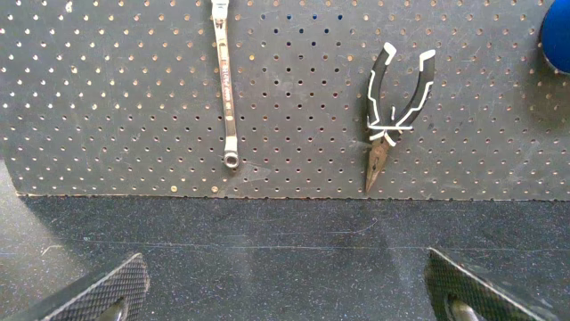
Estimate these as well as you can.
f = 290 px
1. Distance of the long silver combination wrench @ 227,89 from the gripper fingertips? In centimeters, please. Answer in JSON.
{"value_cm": 24.5}
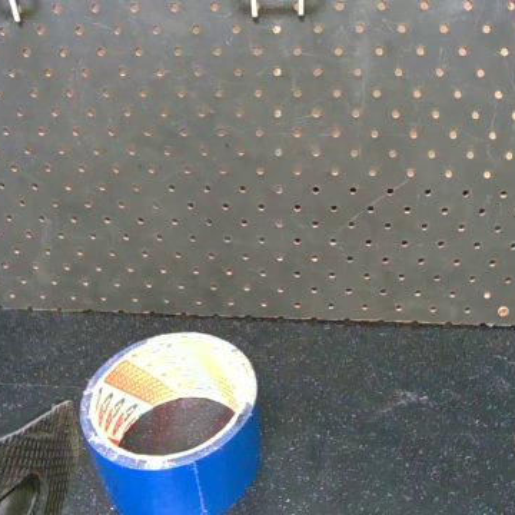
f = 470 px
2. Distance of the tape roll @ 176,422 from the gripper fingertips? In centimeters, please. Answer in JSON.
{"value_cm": 21.0}
